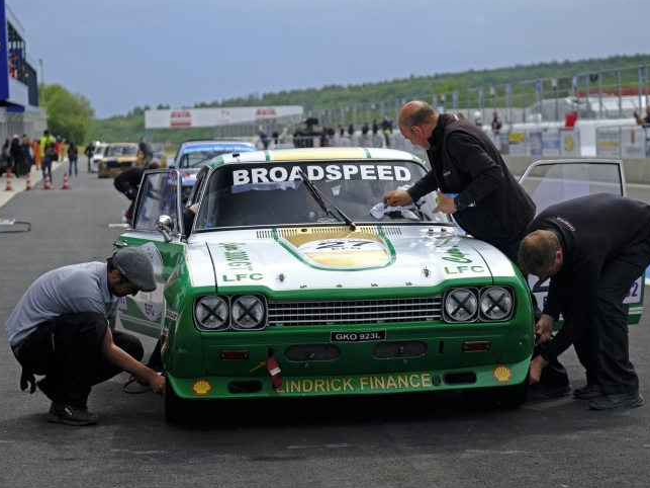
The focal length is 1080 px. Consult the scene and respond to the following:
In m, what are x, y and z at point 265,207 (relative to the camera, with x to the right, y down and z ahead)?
(-0.39, -0.24, 7.07)

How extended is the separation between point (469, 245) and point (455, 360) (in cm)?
91

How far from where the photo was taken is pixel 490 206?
21.8 feet

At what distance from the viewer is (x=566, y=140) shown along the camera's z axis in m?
33.8

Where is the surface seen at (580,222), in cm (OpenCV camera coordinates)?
(143, -12, 606)

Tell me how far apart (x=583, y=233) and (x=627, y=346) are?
745 millimetres

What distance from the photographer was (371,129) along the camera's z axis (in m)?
60.0

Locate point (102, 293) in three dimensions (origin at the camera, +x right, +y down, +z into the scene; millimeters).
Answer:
(-1239, 273, 5993)

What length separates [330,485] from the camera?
477cm

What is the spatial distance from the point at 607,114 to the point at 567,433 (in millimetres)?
33445

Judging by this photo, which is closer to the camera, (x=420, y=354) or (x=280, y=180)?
(x=420, y=354)

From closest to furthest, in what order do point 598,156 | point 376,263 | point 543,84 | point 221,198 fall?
1. point 376,263
2. point 221,198
3. point 598,156
4. point 543,84

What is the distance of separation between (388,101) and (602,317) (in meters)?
51.9

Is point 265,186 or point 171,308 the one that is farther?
point 265,186

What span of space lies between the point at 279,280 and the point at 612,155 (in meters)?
26.9

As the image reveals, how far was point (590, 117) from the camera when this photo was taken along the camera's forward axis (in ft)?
126

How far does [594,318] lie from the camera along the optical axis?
20.3 ft

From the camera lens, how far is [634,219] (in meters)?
6.27

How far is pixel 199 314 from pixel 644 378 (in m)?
3.11

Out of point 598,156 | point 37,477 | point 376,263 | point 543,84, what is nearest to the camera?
point 37,477

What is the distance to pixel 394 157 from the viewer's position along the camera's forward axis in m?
7.53

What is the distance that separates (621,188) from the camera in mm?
7235

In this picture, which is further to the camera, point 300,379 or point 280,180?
point 280,180
